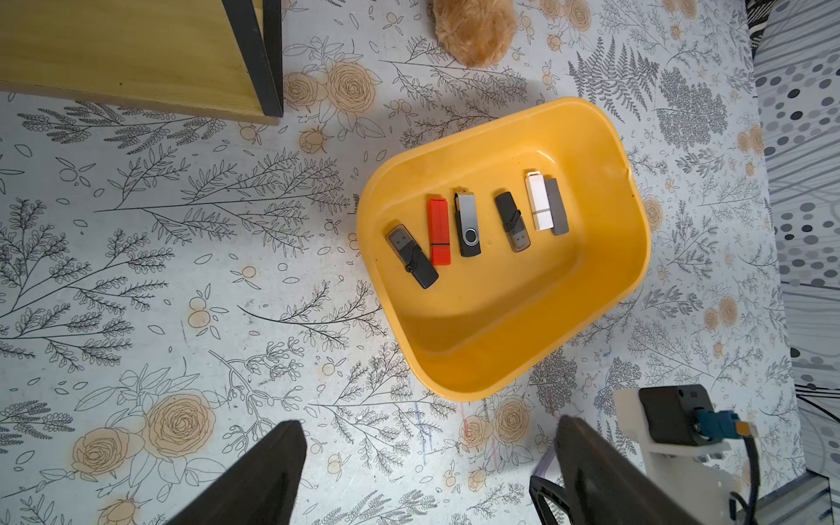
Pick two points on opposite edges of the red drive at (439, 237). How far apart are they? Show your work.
Actual size ≈ 5.5 cm
Opposite edges: (437, 199), (441, 265)
Size in the image = sqrt((441 - 437)^2 + (265 - 199)^2) = 66 px
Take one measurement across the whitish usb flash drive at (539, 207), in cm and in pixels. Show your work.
Actual size ≈ 5.6 cm
Opposite edges: (533, 171), (544, 229)
Size in the image = sqrt((544 - 533)^2 + (229 - 171)^2) = 59 px
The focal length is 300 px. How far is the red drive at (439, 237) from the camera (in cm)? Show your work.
Depth = focal length * actual size / size in the image = 300 * 5.5 / 66 = 25.0 cm
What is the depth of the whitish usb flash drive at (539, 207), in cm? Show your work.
Depth = focal length * actual size / size in the image = 300 * 5.6 / 59 = 28.5 cm
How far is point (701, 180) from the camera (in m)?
0.408
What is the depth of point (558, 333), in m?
0.235
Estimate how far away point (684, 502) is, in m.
0.183
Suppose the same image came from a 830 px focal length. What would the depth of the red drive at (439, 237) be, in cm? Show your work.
Depth = focal length * actual size / size in the image = 830 * 5.5 / 66 = 69.2 cm
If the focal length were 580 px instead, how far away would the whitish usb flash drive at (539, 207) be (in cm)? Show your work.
Depth = focal length * actual size / size in the image = 580 * 5.6 / 59 = 55.1 cm
